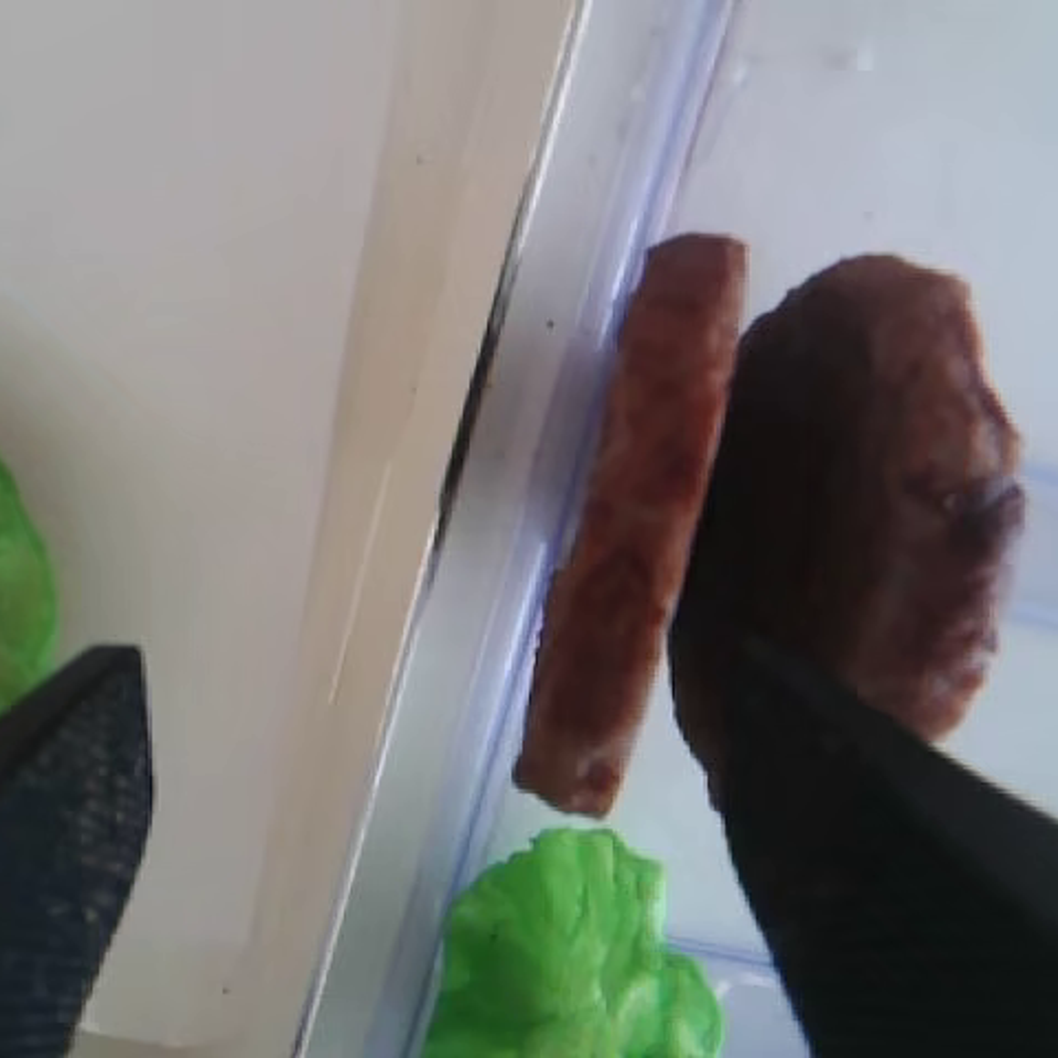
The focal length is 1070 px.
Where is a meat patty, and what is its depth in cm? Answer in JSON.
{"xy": [613, 594], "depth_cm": 13.1}
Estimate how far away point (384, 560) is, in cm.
22.0
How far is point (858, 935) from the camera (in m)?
0.09
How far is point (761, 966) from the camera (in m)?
0.25
